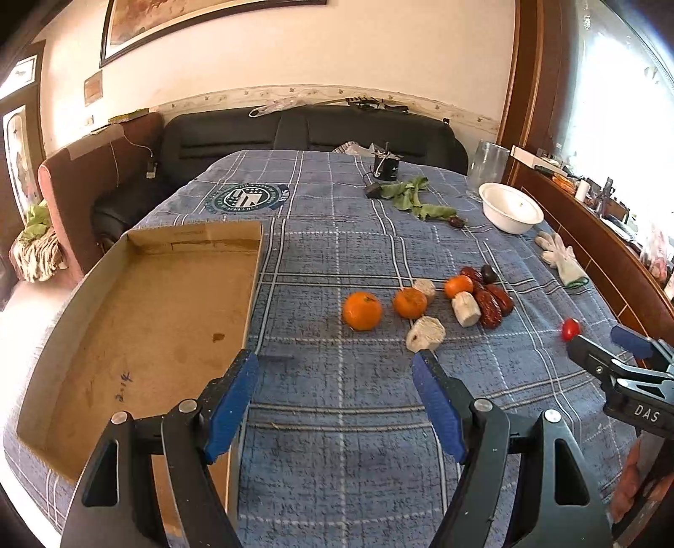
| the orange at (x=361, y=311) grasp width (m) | 0.035 |
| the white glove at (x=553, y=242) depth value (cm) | 39.6 |
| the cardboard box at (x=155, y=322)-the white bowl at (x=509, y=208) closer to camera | cardboard box |
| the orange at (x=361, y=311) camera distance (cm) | 22.5 |
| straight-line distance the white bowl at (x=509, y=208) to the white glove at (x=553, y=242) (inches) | 5.1 |
